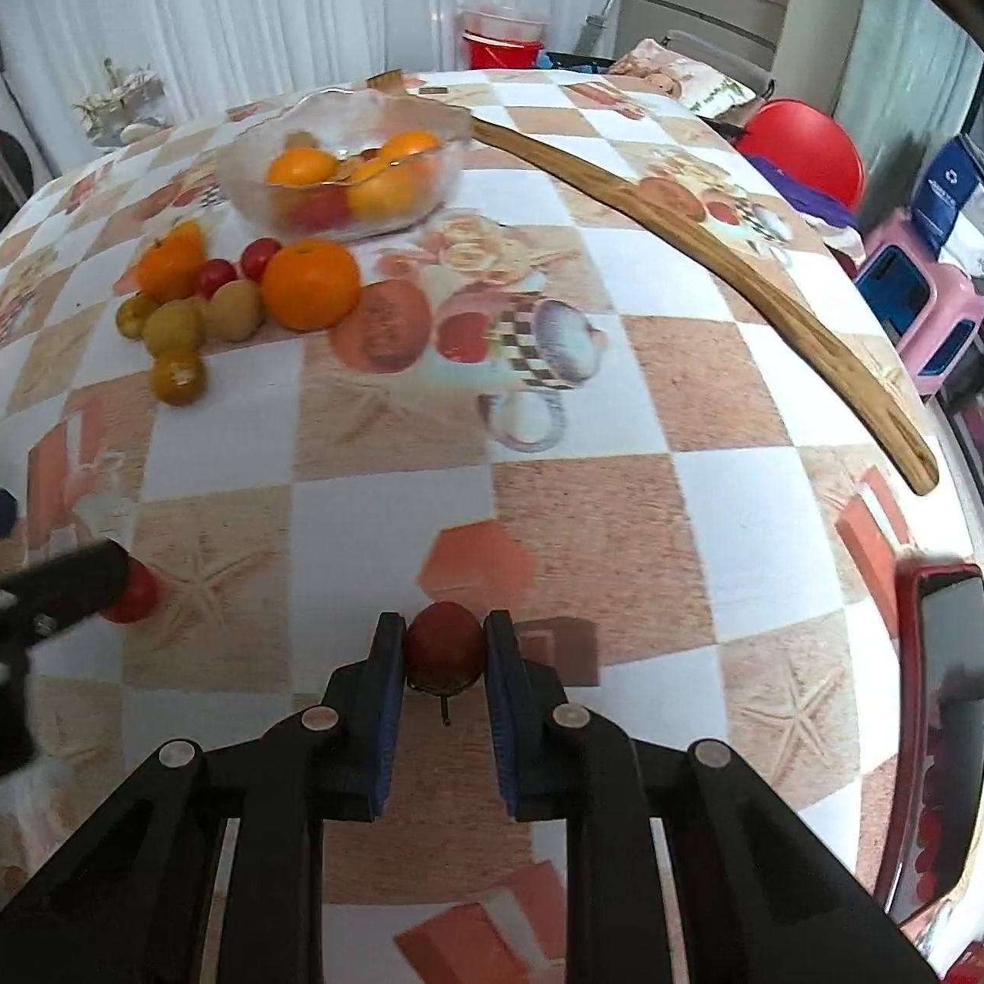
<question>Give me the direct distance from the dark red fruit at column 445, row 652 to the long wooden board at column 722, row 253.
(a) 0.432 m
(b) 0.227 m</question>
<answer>b</answer>
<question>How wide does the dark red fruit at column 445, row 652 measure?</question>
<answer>0.022 m.</answer>
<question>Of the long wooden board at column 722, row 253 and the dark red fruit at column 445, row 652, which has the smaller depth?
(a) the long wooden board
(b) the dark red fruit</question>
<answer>b</answer>
